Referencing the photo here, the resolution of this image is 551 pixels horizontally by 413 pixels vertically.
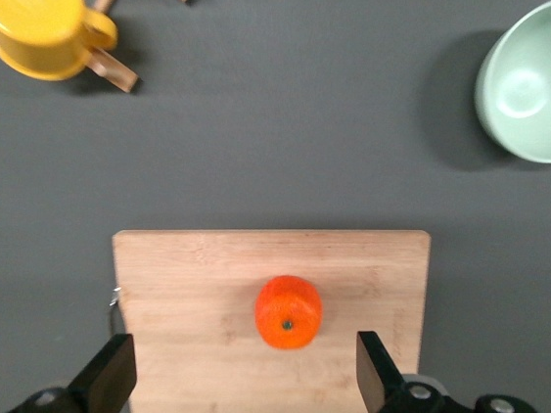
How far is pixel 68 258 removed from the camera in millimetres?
410

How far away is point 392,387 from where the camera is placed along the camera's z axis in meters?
0.113

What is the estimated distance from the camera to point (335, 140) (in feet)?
1.269

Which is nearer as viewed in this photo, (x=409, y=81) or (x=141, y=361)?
(x=409, y=81)

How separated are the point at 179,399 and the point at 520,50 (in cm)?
51.0

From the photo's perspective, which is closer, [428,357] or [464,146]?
[464,146]

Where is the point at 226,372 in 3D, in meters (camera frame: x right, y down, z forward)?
(-0.056, 0.189, 0.428)

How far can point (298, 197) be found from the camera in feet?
1.307

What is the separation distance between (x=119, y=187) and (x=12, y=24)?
17.3 centimetres

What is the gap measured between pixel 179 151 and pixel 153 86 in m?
0.068

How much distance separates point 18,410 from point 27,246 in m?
0.367

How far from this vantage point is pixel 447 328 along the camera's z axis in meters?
0.428

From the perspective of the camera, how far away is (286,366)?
425 millimetres

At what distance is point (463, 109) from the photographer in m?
0.381

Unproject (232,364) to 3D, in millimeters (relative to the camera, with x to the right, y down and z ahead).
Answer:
(-49, 179, 426)

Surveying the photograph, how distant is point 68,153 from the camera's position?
15.26 inches

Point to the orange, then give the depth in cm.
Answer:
(288, 312), 35.3 cm
